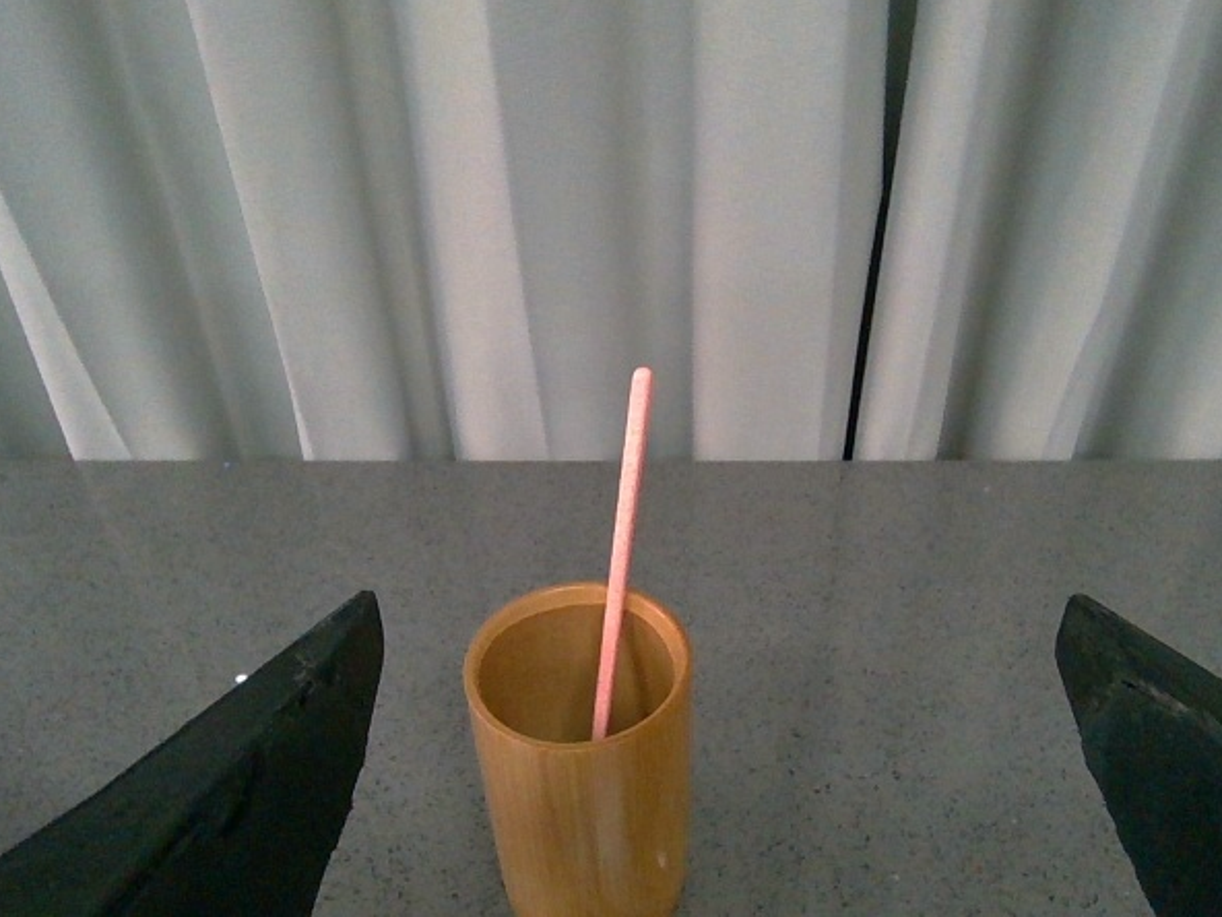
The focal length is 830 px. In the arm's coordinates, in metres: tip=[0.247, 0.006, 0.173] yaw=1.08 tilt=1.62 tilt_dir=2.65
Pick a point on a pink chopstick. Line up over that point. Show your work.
Pink chopstick: pixel (642, 381)
Where the gripper would land: below the picture
Error right in the picture ≈ -0.008 m
Error up in the picture ≈ 0.203 m
Picture right, in the arm's axes = (cos(yaw), sin(yaw)) = (cos(1.08), sin(1.08)) = (0.471, 0.882)
Picture up, in the arm's axes = (-sin(yaw), cos(yaw)) = (-0.882, 0.471)
Move = error right × picture right + error up × picture up = -0.008 × (0.471, 0.882) + 0.203 × (-0.882, 0.471) = (-0.183, 0.089) m
Goal = tip + move = (0.247, 0.006) + (-0.183, 0.089) = (0.064, 0.095) m
Length of the move = √((-0.183)² + 0.089²) = 0.203 m
Lined up before moving (within 0.02 m)? 0.203 ≥ 0.02, so no
